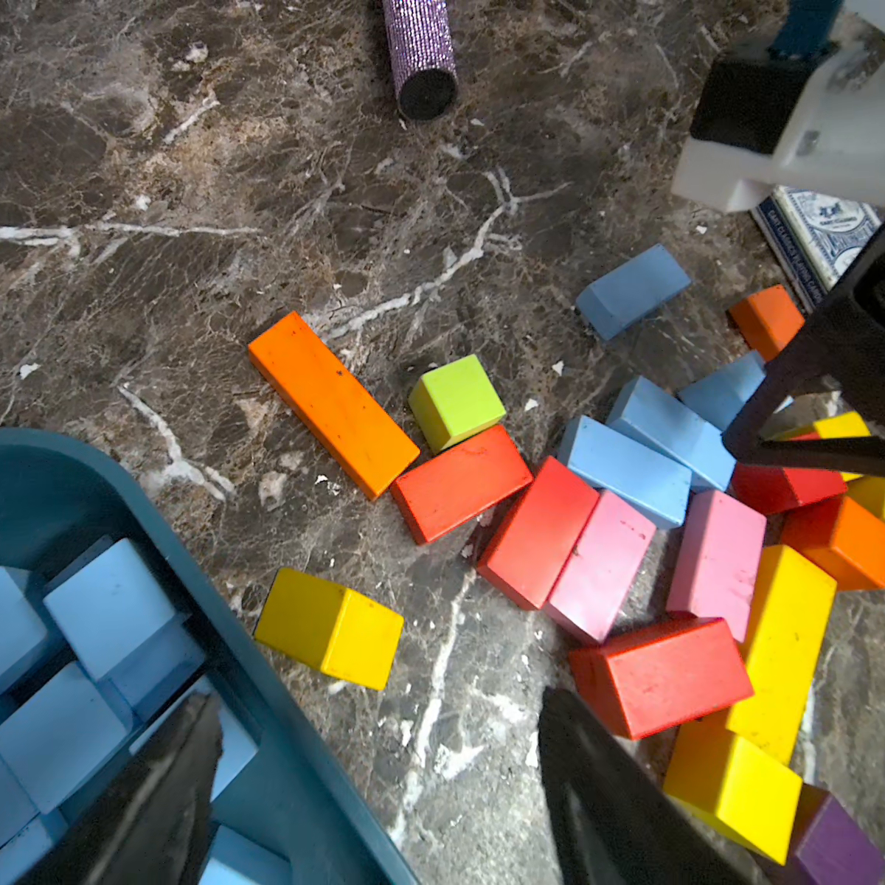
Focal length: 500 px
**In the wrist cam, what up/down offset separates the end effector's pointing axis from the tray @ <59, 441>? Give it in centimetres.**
Approximately 1.5 cm up.

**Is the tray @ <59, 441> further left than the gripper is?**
Yes

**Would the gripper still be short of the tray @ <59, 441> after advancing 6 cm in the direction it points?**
Yes

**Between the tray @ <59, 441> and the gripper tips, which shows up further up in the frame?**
The tray @ <59, 441> is further up in the frame.

